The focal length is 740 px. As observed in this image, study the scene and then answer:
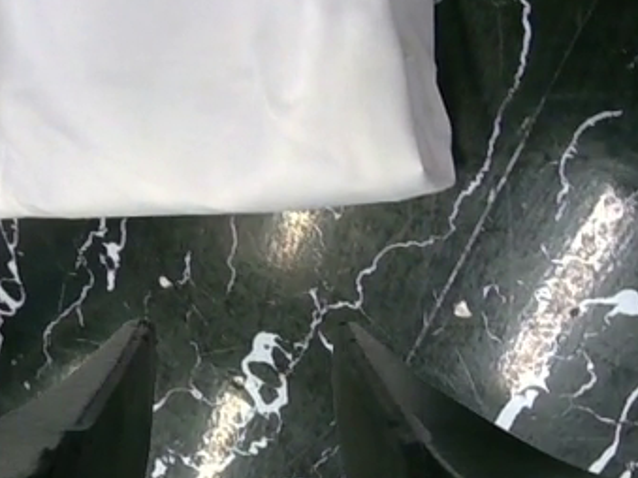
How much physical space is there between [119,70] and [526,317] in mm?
171

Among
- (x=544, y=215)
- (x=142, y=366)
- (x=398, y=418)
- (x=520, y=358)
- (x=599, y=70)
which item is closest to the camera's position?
(x=398, y=418)

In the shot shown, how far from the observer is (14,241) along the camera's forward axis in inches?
14.65

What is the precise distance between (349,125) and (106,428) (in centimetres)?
15.6

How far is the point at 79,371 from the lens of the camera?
0.107 metres

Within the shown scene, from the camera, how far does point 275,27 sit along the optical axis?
9.17 inches

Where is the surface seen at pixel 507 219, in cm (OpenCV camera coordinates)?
(6.5, -0.7, 26.3)

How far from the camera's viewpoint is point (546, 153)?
0.821 ft

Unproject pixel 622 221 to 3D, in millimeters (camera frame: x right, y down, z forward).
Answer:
(98, -6, 248)

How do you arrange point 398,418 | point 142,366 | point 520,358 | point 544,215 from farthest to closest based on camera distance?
point 520,358, point 544,215, point 142,366, point 398,418

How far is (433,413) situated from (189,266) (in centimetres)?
24.3

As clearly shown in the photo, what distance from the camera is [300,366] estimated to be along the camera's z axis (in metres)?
0.321

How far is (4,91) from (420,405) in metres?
0.255

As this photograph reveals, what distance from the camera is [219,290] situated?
1.069ft

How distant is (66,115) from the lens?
0.280m

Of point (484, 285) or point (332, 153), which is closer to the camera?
point (332, 153)

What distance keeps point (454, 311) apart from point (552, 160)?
67mm

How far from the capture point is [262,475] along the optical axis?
351 mm

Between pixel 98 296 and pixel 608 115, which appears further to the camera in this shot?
pixel 98 296

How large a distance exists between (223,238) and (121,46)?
0.094 m

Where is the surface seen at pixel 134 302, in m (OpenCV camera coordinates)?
(-0.089, 0.030, 0.349)

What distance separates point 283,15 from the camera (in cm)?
23.1

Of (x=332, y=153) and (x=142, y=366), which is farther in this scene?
(x=332, y=153)
